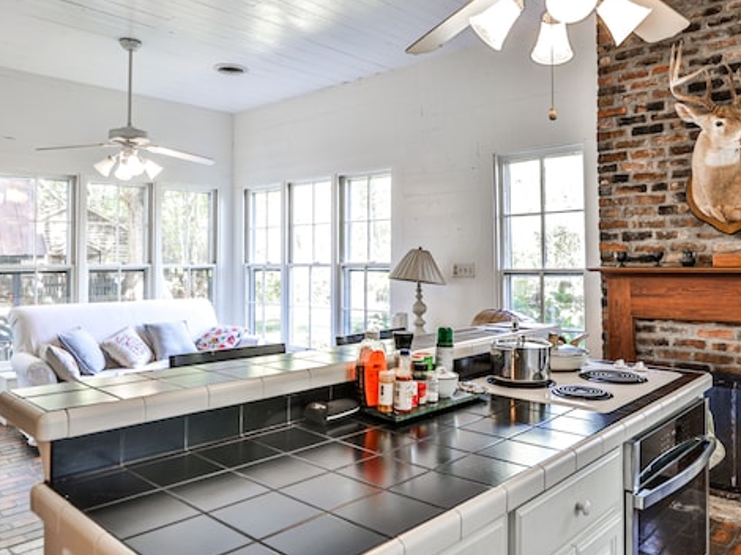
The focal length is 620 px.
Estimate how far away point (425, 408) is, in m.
1.767
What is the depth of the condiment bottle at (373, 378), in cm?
178.2
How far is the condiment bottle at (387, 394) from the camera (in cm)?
172.4
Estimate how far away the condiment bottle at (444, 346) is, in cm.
213.7
